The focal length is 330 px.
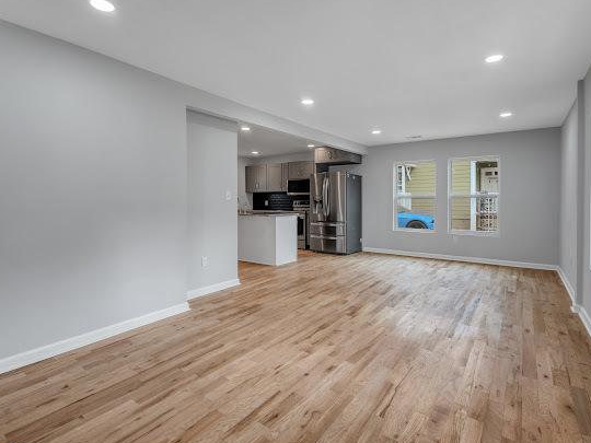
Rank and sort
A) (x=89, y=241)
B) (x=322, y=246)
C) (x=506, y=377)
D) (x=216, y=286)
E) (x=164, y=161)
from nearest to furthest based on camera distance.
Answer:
(x=506, y=377) < (x=89, y=241) < (x=164, y=161) < (x=216, y=286) < (x=322, y=246)

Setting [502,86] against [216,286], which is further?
[216,286]

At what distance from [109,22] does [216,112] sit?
5.22 ft

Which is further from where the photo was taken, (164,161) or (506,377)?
(164,161)

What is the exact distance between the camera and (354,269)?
5.63m

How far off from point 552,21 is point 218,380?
3.37 metres

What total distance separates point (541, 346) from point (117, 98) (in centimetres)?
416

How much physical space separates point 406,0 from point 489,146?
4970 mm

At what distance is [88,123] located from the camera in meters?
2.70

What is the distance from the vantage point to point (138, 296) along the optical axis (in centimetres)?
313

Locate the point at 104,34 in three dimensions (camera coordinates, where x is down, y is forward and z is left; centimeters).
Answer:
(-142, 246, 145)

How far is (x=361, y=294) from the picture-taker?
4113 mm

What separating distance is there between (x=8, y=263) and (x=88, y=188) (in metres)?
0.75

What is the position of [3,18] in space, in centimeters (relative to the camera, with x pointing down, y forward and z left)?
(-140, 222, 200)

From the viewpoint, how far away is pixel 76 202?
264cm

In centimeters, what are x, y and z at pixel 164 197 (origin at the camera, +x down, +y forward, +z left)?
(-25, 330, 132)

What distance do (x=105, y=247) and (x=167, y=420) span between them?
5.46 ft

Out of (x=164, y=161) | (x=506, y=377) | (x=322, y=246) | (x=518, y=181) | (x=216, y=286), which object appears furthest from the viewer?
(x=322, y=246)

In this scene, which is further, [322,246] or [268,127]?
[322,246]

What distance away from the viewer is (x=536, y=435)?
1645 mm

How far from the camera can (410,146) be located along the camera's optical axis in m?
6.85

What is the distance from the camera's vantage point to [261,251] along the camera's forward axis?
619cm

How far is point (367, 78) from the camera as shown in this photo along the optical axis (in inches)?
131
